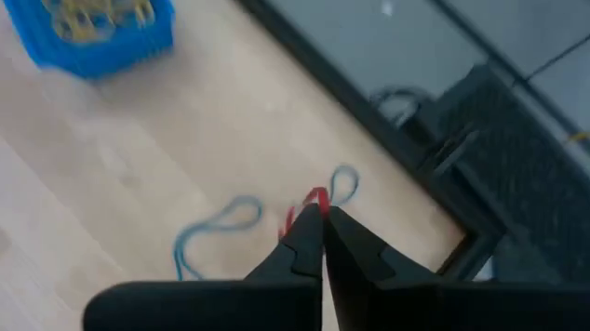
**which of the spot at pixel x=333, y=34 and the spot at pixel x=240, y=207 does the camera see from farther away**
The spot at pixel x=333, y=34 lies farther out.

